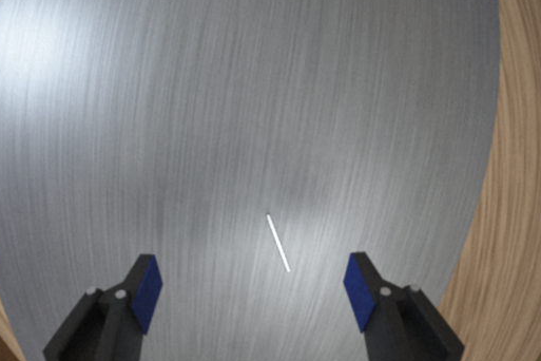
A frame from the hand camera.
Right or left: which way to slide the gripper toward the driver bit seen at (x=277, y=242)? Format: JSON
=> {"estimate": "right"}
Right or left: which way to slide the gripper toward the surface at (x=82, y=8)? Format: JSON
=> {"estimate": "left"}
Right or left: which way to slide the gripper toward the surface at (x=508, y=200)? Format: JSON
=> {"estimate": "right"}
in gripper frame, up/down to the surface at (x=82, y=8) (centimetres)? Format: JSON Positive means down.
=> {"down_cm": -14.3}
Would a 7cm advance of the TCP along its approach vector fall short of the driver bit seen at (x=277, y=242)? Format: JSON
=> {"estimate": false}
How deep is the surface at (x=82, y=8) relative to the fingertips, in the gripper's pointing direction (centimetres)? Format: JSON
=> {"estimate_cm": 6.1}
